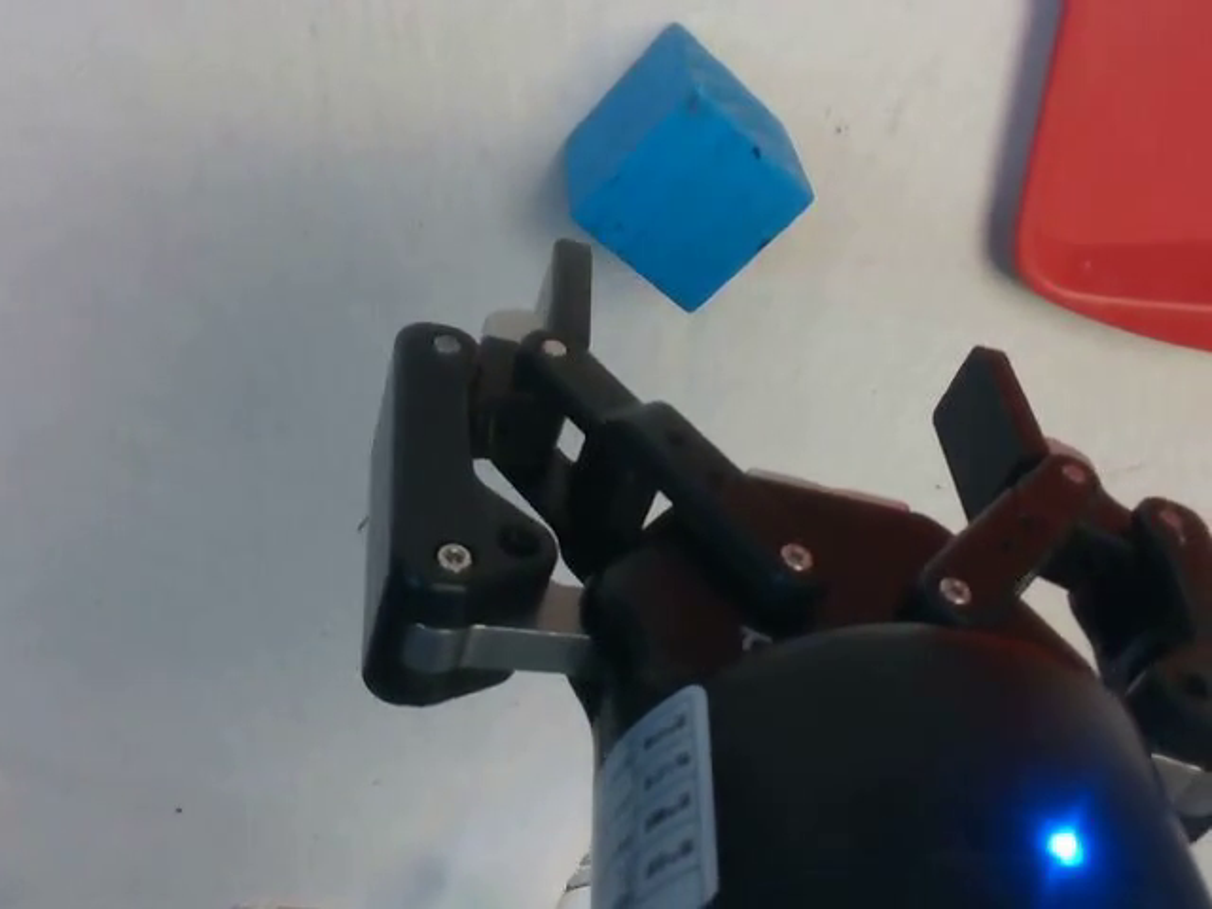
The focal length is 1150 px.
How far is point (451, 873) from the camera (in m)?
0.619
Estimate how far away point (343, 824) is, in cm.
58.6
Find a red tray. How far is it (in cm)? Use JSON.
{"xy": [1122, 171], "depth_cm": 37.2}
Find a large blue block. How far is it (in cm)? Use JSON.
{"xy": [686, 165], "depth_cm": 31.7}
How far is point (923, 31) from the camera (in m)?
0.347
